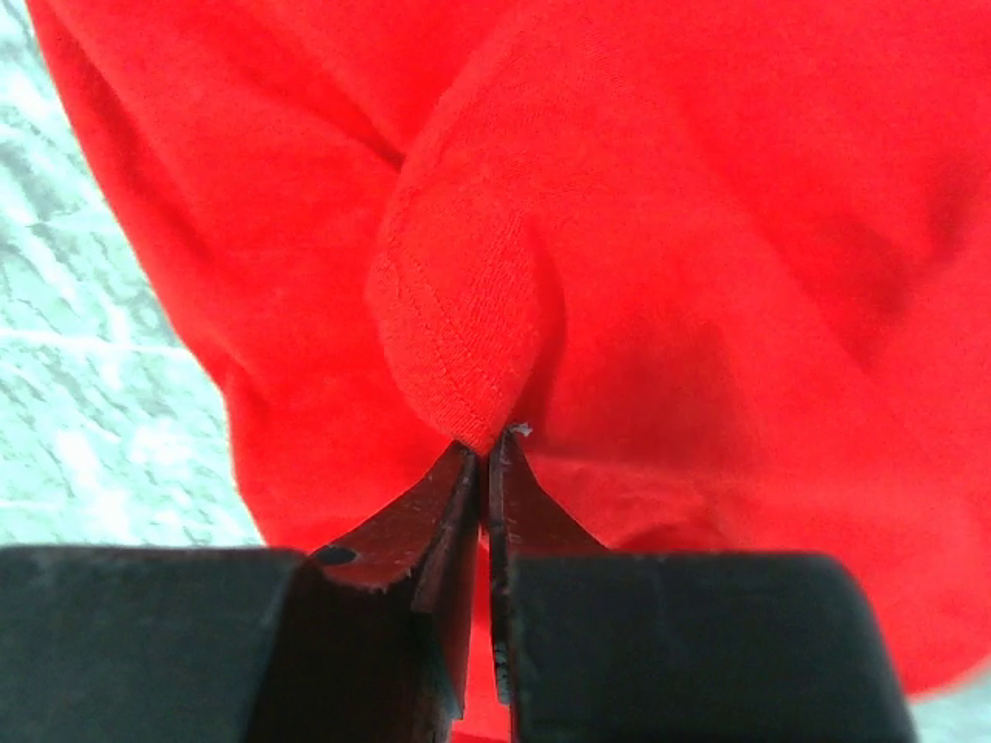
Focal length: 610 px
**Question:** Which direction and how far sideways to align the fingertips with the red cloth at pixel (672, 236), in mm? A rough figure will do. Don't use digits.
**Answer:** Forty-eight millimetres right.

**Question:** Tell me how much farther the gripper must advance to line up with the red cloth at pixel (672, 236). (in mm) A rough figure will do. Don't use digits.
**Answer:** Forty-seven millimetres.

